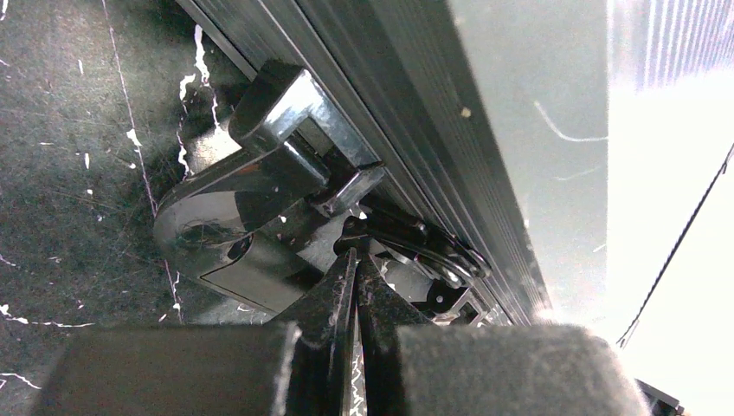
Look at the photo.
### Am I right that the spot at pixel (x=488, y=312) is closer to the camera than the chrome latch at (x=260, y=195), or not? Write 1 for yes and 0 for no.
0

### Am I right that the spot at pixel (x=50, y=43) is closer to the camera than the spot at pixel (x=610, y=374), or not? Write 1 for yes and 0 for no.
0

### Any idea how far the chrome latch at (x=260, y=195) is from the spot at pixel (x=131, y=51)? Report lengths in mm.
Somewhere around 50 mm.

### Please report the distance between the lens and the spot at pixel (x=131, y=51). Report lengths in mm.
I'd say 94 mm.

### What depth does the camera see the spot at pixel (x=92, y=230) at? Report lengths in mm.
The camera is 102 mm from the spot at pixel (x=92, y=230).

